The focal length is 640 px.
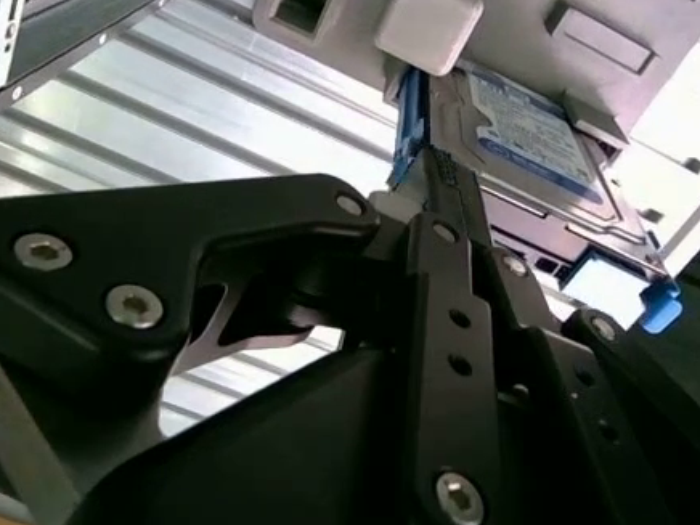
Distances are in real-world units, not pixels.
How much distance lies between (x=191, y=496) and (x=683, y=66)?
0.36m

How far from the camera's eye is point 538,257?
23.0 centimetres

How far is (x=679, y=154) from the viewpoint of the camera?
361 mm

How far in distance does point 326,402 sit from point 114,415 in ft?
0.08

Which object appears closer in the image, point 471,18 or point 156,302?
point 156,302

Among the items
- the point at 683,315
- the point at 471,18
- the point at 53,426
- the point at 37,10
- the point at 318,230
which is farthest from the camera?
the point at 683,315

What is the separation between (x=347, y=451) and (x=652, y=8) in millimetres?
320

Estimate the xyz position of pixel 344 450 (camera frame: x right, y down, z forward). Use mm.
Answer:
(-1, 21, 74)

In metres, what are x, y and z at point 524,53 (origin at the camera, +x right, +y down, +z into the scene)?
(0.093, -0.112, 0.330)

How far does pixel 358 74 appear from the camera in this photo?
1.151 ft

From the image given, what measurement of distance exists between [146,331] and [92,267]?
0.039 ft

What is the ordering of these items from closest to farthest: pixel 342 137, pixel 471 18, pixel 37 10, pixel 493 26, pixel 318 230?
pixel 318 230
pixel 471 18
pixel 37 10
pixel 493 26
pixel 342 137

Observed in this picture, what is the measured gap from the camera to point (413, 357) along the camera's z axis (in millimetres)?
84

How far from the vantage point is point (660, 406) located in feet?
0.33

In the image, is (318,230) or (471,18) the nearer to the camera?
(318,230)

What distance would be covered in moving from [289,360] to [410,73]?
254mm

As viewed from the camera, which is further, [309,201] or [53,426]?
[309,201]

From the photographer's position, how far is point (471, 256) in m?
0.12

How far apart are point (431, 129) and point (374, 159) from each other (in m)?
0.15

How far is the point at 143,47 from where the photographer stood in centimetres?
35.9

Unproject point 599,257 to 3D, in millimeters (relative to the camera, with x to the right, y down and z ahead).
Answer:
(90, -2, 223)

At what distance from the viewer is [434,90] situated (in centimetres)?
26.8

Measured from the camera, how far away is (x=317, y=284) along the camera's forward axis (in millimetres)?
112
